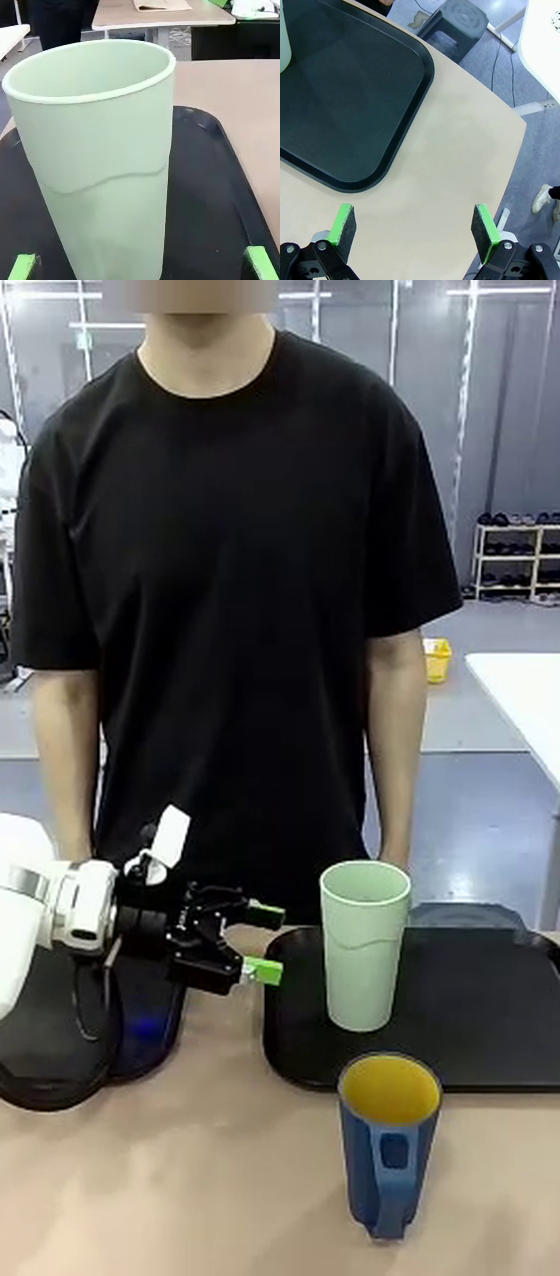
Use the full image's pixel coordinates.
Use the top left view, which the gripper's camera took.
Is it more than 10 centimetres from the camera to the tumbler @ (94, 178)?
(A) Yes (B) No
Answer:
(A)
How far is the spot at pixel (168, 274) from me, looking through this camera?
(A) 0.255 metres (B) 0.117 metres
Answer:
(A)
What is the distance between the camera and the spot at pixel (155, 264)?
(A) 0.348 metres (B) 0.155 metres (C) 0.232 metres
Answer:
(C)
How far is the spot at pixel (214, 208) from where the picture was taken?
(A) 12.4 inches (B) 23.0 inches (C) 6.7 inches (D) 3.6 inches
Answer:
(A)
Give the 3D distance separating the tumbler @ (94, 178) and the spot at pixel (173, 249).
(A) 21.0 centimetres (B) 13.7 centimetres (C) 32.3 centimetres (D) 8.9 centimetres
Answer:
(B)
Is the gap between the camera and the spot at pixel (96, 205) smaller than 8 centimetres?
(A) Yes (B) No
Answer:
(B)
